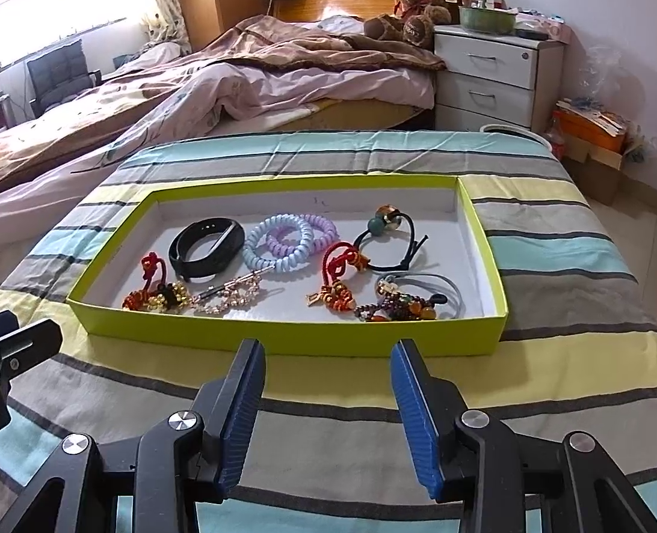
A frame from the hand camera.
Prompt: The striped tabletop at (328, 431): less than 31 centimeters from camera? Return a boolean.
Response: True

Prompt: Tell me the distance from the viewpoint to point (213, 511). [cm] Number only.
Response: 13.9

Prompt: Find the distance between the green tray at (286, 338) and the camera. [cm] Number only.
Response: 19.4

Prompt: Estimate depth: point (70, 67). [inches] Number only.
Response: 72.8

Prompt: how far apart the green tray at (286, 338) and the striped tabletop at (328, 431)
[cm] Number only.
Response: 5.4

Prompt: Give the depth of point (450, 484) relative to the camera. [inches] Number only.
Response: 2.6

